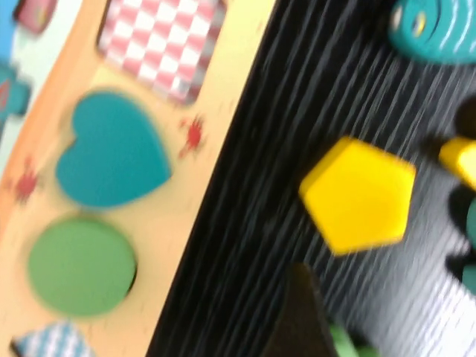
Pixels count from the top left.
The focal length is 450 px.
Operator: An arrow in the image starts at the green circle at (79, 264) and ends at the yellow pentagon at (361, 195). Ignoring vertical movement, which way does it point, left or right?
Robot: Right
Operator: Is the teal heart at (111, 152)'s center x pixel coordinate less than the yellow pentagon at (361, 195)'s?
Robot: Yes
